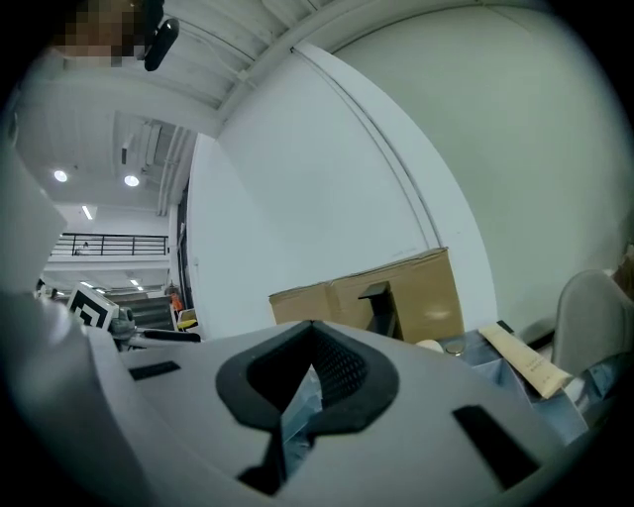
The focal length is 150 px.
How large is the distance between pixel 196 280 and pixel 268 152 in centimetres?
162.3

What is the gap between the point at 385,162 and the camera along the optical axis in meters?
0.361

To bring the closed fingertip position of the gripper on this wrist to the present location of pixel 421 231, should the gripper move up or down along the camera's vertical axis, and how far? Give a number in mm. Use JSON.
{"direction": "up", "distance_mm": 100}

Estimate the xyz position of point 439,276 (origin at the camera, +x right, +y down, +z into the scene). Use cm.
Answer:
(25.9, 5.5, 26.2)

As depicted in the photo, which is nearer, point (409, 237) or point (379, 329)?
point (379, 329)

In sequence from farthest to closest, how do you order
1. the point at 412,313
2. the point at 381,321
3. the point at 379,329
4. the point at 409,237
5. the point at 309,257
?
the point at 309,257 > the point at 409,237 > the point at 412,313 > the point at 381,321 > the point at 379,329

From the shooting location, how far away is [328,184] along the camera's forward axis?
467 mm

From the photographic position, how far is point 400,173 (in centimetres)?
33.0

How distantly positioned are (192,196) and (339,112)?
2226mm

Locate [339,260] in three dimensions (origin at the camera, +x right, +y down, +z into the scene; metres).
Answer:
(0.068, 0.030, 0.442)

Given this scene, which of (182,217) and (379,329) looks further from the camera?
(182,217)

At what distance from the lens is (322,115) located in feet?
1.578

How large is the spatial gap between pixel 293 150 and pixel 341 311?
2.102 feet

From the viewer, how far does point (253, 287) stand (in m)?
0.709

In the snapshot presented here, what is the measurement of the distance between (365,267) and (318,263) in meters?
0.153

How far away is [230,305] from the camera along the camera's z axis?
0.882 metres

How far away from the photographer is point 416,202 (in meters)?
0.311

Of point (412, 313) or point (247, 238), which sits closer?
point (412, 313)

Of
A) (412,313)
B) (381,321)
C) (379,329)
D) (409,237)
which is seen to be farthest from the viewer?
(409,237)

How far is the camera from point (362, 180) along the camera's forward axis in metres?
0.403

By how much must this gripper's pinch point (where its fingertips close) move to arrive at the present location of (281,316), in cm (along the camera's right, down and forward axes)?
(-12.7, 20.0, 43.6)

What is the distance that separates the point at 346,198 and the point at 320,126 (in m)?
0.343

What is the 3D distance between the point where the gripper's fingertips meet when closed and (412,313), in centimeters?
30.4

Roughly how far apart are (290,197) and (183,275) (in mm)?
4687

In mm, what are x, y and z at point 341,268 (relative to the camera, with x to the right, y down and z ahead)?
(73, 53, 437)

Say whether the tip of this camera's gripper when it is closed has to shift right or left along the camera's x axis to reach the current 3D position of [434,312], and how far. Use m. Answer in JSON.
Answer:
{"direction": "right", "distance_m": 0.264}

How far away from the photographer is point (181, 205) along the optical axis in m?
3.908
